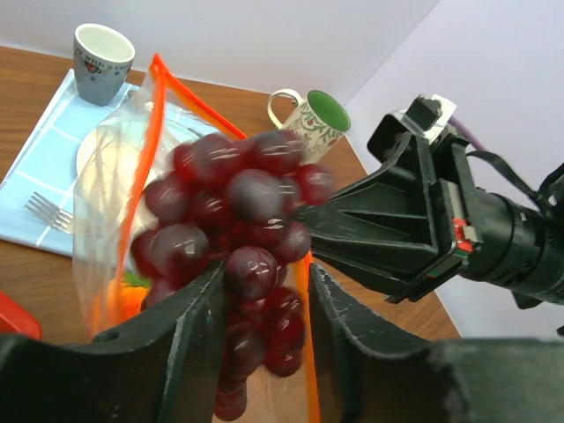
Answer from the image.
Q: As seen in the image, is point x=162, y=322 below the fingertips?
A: yes
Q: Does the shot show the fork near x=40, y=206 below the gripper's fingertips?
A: no
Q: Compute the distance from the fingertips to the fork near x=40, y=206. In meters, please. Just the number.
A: 0.341
